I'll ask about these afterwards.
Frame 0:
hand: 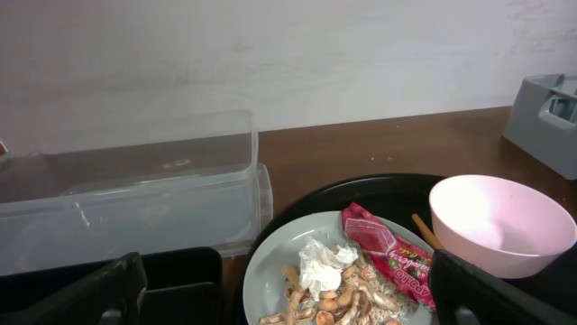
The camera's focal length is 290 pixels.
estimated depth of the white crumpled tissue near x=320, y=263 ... 26.9 centimeters
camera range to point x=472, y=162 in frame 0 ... 45.8 centimeters
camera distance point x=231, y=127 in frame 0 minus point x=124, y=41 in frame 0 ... -7.1 centimeters
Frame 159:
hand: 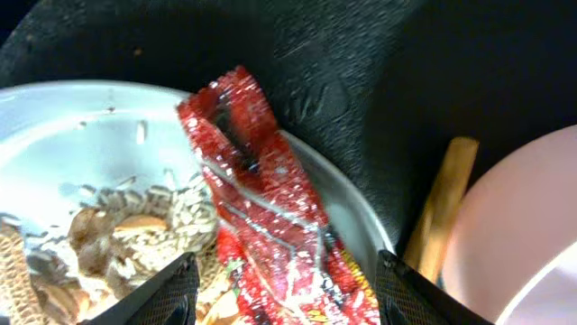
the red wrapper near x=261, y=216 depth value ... 8.3 centimeters
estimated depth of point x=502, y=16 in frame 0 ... 55.4 centimeters
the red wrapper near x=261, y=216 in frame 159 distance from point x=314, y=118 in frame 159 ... 3.8 centimeters
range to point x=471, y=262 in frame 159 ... 8.7 centimeters
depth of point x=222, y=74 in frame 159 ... 9.3 centimeters
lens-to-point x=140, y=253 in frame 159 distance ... 10.2 centimeters
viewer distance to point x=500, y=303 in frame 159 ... 7.4 centimeters
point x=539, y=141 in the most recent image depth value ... 9.6 centimeters
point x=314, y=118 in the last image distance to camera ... 10.0 centimeters
